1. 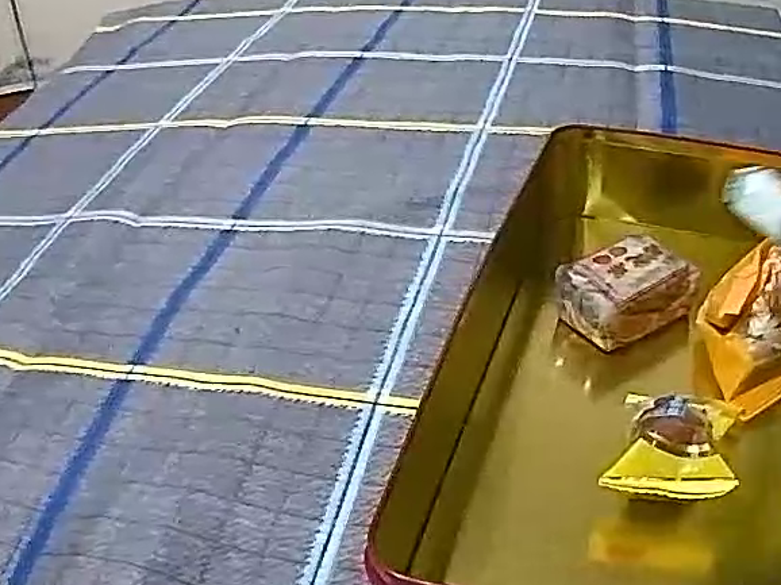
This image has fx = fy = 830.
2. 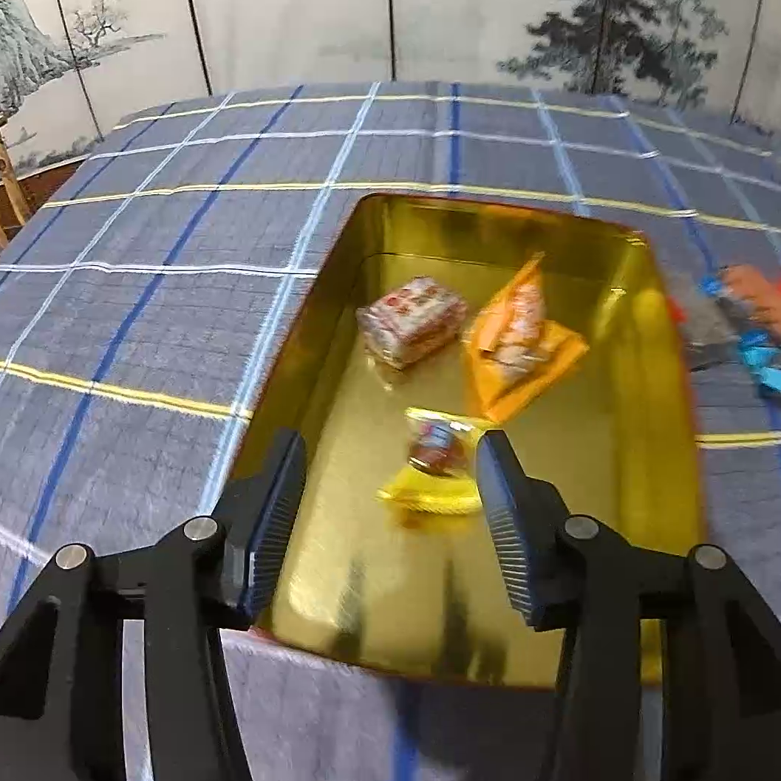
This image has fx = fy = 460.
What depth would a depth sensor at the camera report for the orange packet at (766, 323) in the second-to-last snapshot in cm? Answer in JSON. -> {"estimate_cm": 28.7}
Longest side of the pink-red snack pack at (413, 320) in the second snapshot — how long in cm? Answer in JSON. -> {"estimate_cm": 5.8}
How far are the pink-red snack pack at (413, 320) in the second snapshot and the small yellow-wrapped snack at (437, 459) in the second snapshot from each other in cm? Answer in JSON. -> {"estimate_cm": 7.7}
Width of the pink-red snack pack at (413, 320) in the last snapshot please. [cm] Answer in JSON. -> {"estimate_cm": 4.0}
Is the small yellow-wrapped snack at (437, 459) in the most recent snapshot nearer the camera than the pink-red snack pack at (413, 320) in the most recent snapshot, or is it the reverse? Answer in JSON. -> {"estimate": "small yellow-wrapped snack"}
